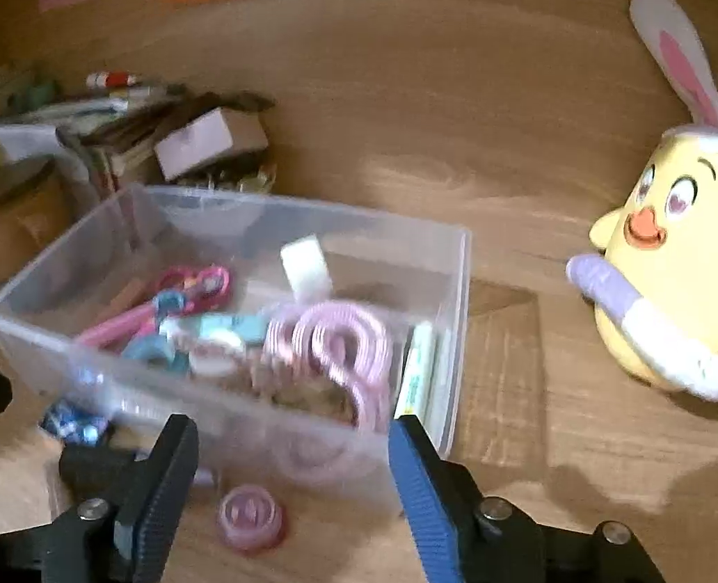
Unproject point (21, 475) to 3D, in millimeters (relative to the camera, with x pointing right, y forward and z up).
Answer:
(-196, 179, -108)

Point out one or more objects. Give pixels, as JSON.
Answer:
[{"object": "counter", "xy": [545, 514]}, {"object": "clear bin", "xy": [438, 415]}]

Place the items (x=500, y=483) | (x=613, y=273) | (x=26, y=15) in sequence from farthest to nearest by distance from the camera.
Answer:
(x=26, y=15), (x=613, y=273), (x=500, y=483)

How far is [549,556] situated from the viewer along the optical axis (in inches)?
2.61

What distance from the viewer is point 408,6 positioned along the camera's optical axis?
0.901 ft

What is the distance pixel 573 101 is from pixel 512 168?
0.08 m

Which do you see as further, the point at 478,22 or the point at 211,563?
the point at 478,22

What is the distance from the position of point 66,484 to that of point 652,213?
1.223ft

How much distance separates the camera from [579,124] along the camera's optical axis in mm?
294

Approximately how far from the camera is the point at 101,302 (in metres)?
0.28

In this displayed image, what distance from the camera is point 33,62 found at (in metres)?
0.35

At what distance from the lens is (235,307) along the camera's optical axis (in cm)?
30.1

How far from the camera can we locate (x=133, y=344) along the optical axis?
22.8 cm

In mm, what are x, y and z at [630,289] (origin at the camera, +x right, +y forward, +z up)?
(160, 215, 4)

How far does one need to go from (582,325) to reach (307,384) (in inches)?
8.94

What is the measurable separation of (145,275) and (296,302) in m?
0.15

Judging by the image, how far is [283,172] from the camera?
387mm

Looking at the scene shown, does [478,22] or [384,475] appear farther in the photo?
[478,22]
